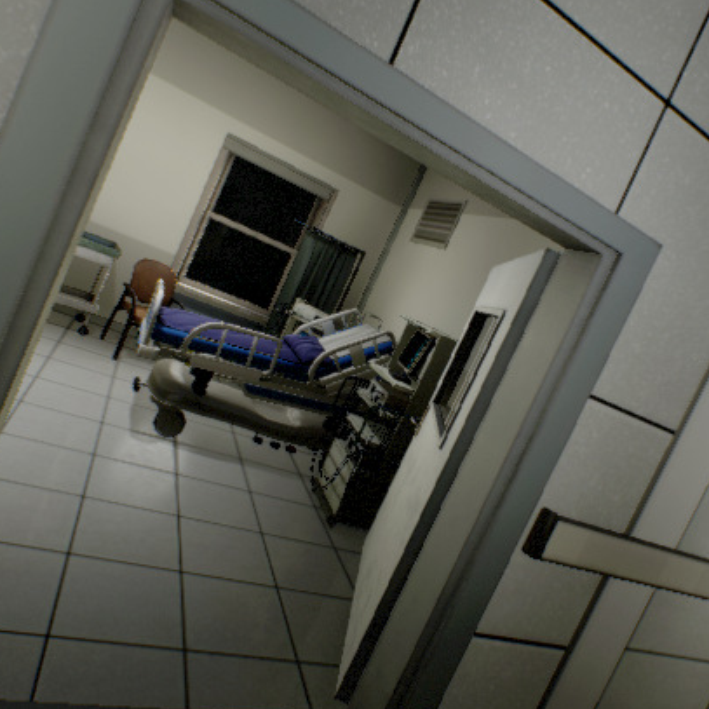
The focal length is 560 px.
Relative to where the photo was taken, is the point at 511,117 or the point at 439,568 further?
the point at 439,568

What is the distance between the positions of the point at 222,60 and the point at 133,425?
3932 millimetres

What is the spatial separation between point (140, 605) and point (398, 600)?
1.10 m

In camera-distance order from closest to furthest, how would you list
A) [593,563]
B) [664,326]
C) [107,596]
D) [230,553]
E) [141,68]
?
[141,68], [664,326], [593,563], [107,596], [230,553]

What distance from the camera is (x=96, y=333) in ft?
19.2

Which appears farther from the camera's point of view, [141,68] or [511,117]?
[511,117]

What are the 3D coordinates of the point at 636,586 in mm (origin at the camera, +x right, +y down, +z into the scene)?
(1202, 973, 2328)

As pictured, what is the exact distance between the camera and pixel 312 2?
1.36m

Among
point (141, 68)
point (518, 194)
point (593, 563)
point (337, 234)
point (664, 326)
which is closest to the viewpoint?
point (141, 68)

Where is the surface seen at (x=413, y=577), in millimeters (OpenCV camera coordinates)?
(239, 852, 2181)

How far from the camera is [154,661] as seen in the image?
2238mm

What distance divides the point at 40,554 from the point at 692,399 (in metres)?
2.80

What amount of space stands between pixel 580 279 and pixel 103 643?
2214 millimetres

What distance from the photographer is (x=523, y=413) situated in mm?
1931

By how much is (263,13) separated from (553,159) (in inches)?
37.2

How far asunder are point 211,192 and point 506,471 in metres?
5.10

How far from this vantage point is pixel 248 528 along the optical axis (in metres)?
3.44

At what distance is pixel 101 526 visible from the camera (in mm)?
2888

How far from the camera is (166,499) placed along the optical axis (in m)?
3.38

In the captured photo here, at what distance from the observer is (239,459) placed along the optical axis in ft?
14.3

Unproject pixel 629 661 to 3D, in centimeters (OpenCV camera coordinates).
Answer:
(124, 137, 249)

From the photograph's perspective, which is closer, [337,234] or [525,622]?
[525,622]

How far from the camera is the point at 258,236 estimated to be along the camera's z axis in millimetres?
6484
